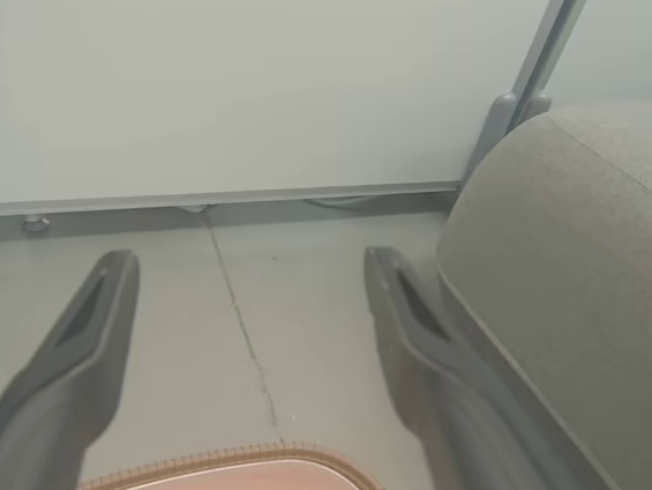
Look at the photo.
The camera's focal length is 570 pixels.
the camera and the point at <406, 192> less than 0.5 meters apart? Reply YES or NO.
NO.
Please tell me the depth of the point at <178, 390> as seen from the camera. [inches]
25.1 inches.
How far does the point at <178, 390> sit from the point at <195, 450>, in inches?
3.1 inches.
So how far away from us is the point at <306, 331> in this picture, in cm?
75.4 centimeters.
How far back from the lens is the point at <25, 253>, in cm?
74.8 centimeters.
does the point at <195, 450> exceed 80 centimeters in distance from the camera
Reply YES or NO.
NO.
